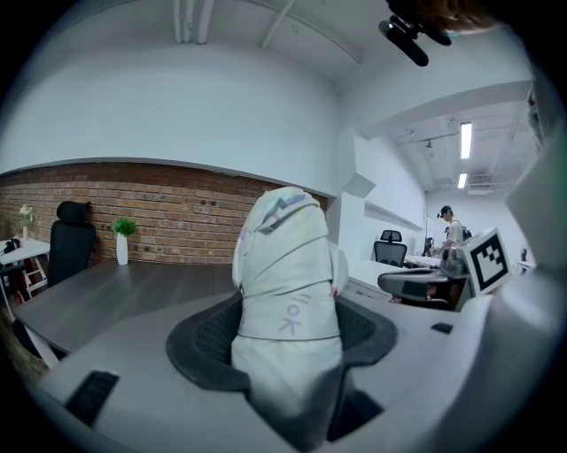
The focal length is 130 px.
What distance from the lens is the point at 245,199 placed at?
1013mm

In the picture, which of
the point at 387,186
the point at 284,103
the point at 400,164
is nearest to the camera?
the point at 284,103

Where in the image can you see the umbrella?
(288, 302)

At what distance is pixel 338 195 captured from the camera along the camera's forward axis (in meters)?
1.26

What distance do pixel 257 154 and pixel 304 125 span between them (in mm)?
610

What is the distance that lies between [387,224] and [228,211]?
272.1 cm

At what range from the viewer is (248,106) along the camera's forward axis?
0.84 meters

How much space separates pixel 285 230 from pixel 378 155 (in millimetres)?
2578

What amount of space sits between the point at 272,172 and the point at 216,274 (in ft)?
2.64

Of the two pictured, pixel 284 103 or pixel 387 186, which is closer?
pixel 284 103

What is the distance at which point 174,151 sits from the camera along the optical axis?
64.6cm

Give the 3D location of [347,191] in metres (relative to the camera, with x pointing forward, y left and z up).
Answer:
(1.264, -0.659, 0.353)

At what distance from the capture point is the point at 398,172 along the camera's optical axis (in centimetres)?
219.9

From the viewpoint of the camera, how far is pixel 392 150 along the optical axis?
6.923 feet

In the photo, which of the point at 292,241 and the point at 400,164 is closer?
the point at 292,241

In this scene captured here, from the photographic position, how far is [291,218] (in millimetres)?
99

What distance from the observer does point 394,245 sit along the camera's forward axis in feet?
5.78

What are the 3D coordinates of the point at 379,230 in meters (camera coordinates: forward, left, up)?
(2.030, -1.675, -0.078)
